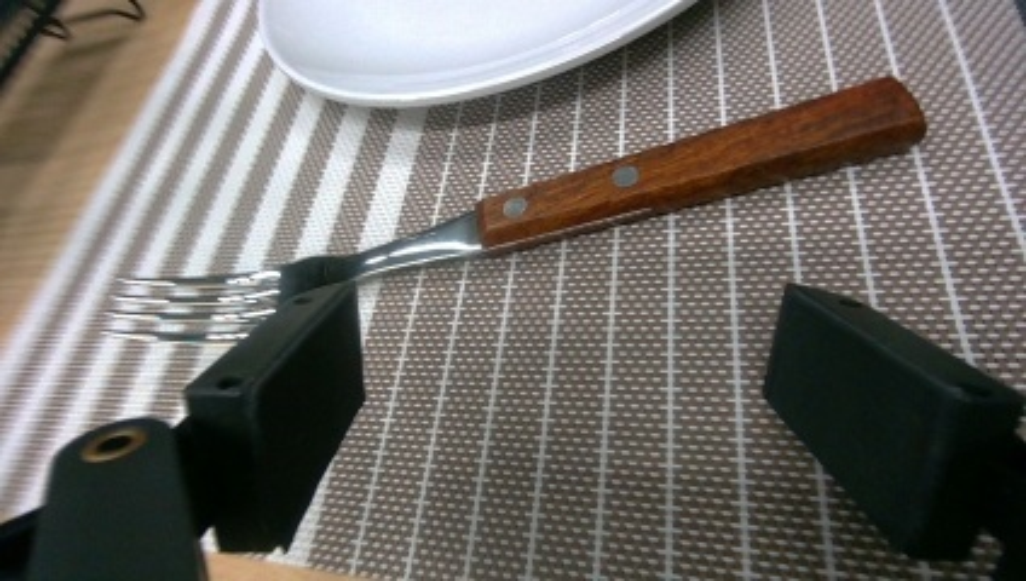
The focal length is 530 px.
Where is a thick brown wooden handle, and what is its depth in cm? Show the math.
Location: (860, 124)
Edge pixels: (479, 222), (917, 108)
Apparent size = √((917 - 479)² + (222 - 108)²) = 453 px
Real size ≈ 9.6 cm
Distance from the camera = focal length × real size / apparent size = 530 × 9.6 / 453 = 11.2 cm
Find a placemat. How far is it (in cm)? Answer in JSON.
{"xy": [572, 449], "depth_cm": 10.8}
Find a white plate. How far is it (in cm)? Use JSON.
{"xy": [385, 54], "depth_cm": 18.1}
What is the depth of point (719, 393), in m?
0.104
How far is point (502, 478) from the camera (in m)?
0.110
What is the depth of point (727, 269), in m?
0.115
